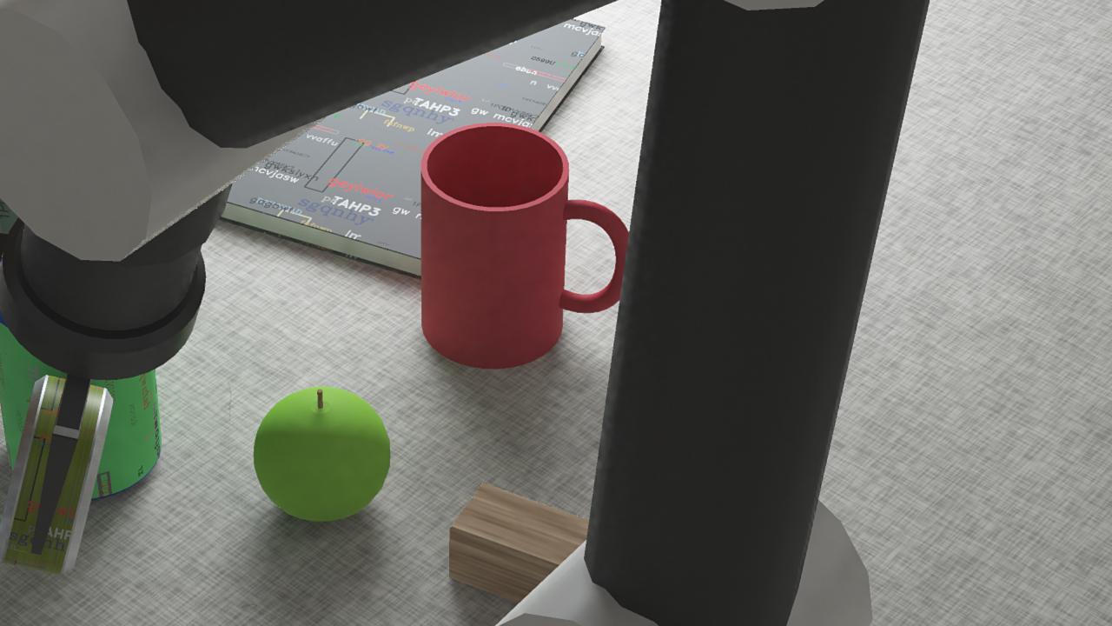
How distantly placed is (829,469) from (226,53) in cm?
52.4

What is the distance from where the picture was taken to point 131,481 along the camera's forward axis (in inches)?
48.72

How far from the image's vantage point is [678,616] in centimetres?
86.7

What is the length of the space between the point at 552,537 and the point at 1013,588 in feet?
0.722

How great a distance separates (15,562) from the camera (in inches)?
44.58

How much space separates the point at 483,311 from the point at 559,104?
239mm

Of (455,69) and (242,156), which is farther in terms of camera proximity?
(455,69)

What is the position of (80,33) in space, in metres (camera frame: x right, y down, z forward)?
(-0.157, -0.092, 0.852)

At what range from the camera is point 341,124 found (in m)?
1.454

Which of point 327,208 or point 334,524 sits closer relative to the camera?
point 334,524

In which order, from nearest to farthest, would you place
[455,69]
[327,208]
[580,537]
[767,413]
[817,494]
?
[767,413]
[817,494]
[580,537]
[327,208]
[455,69]

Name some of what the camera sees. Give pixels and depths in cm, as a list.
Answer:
- mug (505, 251): 127.1 cm

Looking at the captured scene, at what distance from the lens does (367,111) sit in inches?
57.66

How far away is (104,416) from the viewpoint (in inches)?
44.37

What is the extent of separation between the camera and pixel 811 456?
0.832 m

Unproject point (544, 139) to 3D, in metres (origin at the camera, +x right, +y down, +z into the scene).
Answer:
(-0.006, -0.087, 1.302)

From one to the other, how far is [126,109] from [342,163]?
0.576 meters

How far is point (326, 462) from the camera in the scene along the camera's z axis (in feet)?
3.910
